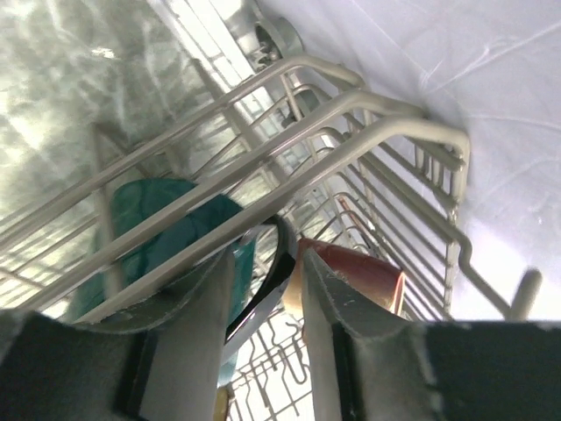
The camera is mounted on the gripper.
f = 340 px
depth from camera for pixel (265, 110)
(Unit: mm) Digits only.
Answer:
227
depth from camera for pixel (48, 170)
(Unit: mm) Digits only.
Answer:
188
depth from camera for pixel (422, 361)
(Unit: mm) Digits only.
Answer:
32
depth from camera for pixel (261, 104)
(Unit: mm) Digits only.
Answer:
221
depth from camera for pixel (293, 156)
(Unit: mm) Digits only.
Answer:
270
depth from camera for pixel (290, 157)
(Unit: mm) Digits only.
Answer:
270
